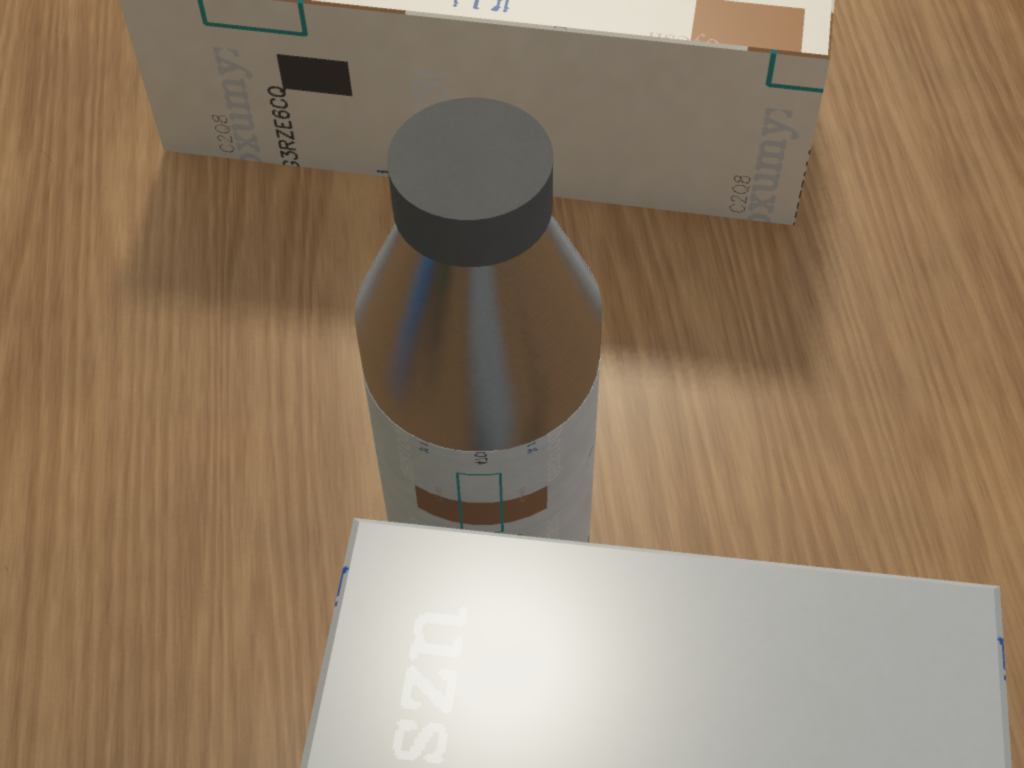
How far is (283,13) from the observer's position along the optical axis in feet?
1.352

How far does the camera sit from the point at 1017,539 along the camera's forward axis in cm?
38.6

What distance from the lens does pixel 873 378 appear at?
0.416 m

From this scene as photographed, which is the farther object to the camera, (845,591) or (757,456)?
(757,456)

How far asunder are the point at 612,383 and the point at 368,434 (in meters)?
0.070

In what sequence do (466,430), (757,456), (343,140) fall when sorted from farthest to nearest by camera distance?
(343,140)
(757,456)
(466,430)

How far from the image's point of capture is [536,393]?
29.0cm

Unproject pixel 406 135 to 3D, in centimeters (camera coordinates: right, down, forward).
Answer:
(-1.9, -4.5, 27.0)

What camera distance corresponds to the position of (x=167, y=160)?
0.467 m

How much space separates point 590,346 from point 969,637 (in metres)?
0.164

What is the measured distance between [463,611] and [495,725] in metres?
0.012

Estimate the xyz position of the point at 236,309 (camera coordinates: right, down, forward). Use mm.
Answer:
(-81, -22, 433)

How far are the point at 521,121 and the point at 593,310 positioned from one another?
0.045 m

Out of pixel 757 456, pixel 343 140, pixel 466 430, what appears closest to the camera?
pixel 466 430

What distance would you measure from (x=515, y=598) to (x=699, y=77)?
11.41 inches

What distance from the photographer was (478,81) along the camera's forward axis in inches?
16.57

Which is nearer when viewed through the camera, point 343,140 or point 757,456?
point 757,456

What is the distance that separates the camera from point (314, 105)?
44.0cm

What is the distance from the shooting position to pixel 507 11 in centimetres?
40.4

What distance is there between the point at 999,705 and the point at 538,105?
1.028 feet

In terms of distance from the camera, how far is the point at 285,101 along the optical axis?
1.447 feet

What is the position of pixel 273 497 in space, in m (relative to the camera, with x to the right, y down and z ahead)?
(-0.064, 0.030, 0.397)
